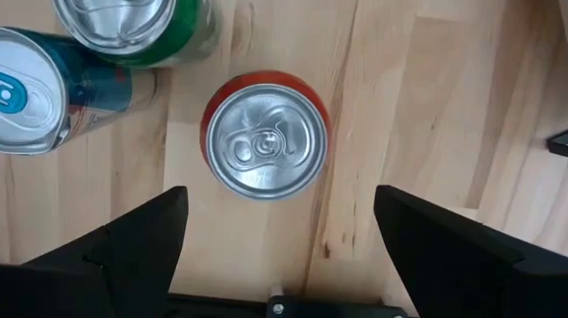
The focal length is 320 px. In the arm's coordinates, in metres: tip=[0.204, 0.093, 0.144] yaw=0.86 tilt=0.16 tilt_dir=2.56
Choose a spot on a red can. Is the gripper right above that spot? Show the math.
Red can: pixel (266, 145)
Where the gripper would land: (282, 167)
Offset right in the picture ~ -0.007 m
Offset up in the picture ~ 0.010 m
Picture right, in the arm's axes = (cos(yaw), sin(yaw)) = (cos(0.86), sin(0.86)) = (0.652, 0.758)
Picture up, in the arm's axes = (-sin(yaw), cos(yaw)) = (-0.758, 0.652)
Move = offset right * picture right + offset up * picture up = -0.007 * (0.652, 0.758) + 0.010 * (-0.758, 0.652) = (-0.012, 0.001) m
New position = tip + move = (0.204, 0.093) + (-0.012, 0.001) = (0.192, 0.094) m
Length of the move = sqrt((-0.012)**2 + 0.001**2) = 0.012 m
Lined up (within 0.02 m)? 0.012 < 0.02, so yes
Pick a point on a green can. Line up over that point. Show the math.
Green can: pixel (130, 3)
Where the gripper would land: (282, 167)
Offset right in the picture ~ -0.060 m
Offset up in the picture ~ 0.067 m
Picture right, in the arm's axes = (cos(yaw), sin(yaw)) = (cos(0.86), sin(0.86)) = (0.652, 0.758)
Picture up, in the arm's axes = (-sin(yaw), cos(yaw)) = (-0.758, 0.652)
Move = offset right * picture right + offset up * picture up = -0.060 * (0.652, 0.758) + 0.067 * (-0.758, 0.652) = (-0.090, -0.002) m
New position = tip + move = (0.204, 0.093) + (-0.090, -0.002) = (0.114, 0.091) m
Length of the move = sqrt((-0.090)**2 + (-0.002)**2) = 0.090 m
Already lined up (within 0.02 m)? 0.090 >= 0.02, so no
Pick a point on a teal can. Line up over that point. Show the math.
Teal can: pixel (10, 85)
Where the gripper would land: (282, 167)
Offset right in the picture ~ -0.109 m
Offset up in the picture ~ 0.036 m
Picture right, in the arm's axes = (cos(yaw), sin(yaw)) = (cos(0.86), sin(0.86)) = (0.652, 0.758)
Picture up, in the arm's axes = (-sin(yaw), cos(yaw)) = (-0.758, 0.652)
Move = offset right * picture right + offset up * picture up = -0.109 * (0.652, 0.758) + 0.036 * (-0.758, 0.652) = (-0.098, -0.059) m
New position = tip + move = (0.204, 0.093) + (-0.098, -0.059) = (0.106, 0.034) m
Length of the move = sqrt((-0.098)**2 + (-0.059)**2) = 0.114 m
Already lined up (within 0.02 m)? 0.114 >= 0.02, so no
